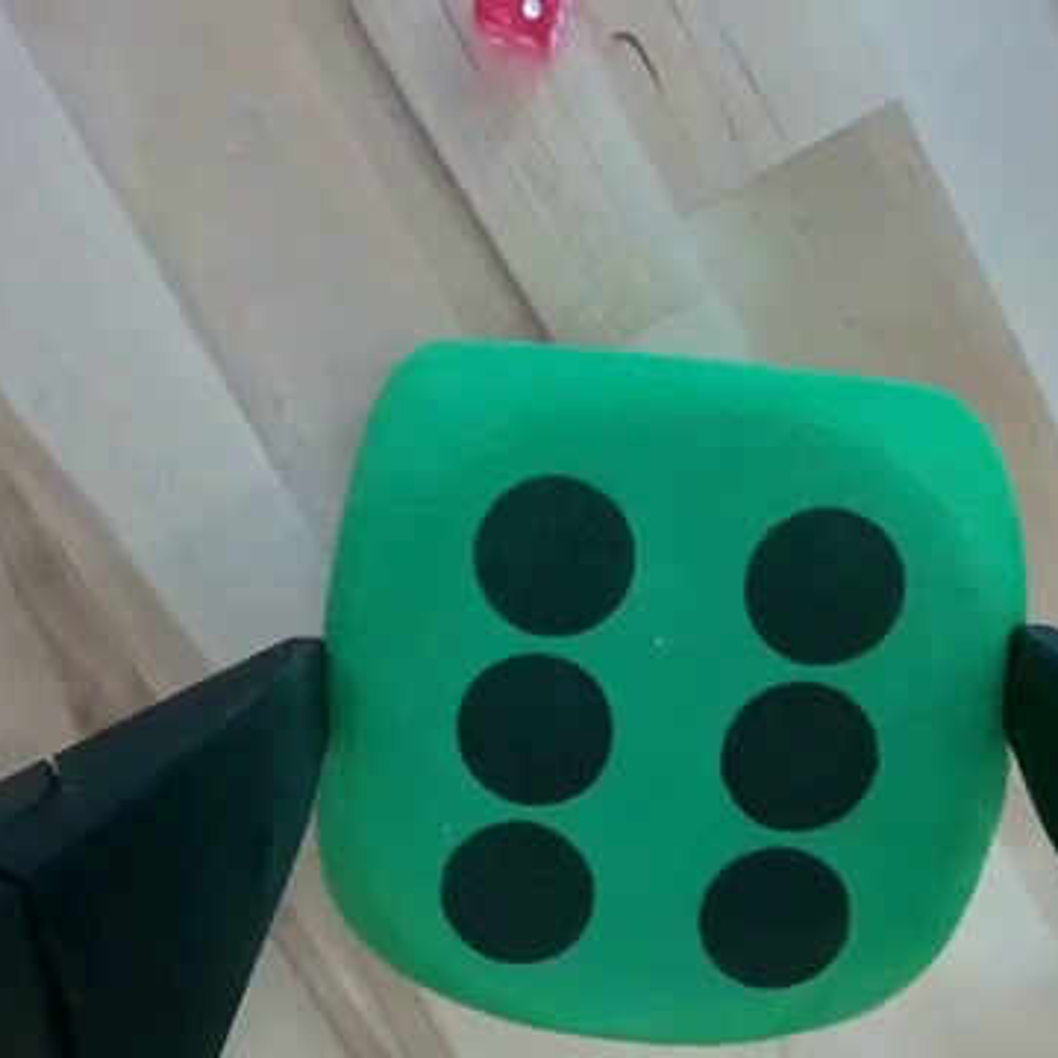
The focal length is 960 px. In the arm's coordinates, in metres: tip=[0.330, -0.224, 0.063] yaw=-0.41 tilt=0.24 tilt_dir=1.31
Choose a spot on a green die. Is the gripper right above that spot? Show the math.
Green die: at (677, 598)
Going straight down, the gripper lands at: (688, 689)
Gap right in the image ≈ -0.002 m
Gap up in the image ≈ 0.012 m
Image right, in the arm's axes = (cos(yaw), sin(yaw)) = (cos(-0.41), sin(-0.41)) = (0.917, -0.399)
Image up, in the arm's axes = (-sin(yaw), cos(yaw)) = (0.399, 0.917)
Move = gap right × image right + gap up × image up = -0.002 × (0.917, -0.399) + 0.012 × (0.399, 0.917) = (0.003, 0.012) m
New position = tip + move = (0.330, -0.224) + (0.003, 0.012) = (0.333, -0.212) m
Length of the move = √(0.003² + 0.012²) = 0.012 m
Lined up (within 0.02 m)? 0.012 < 0.02, so yes
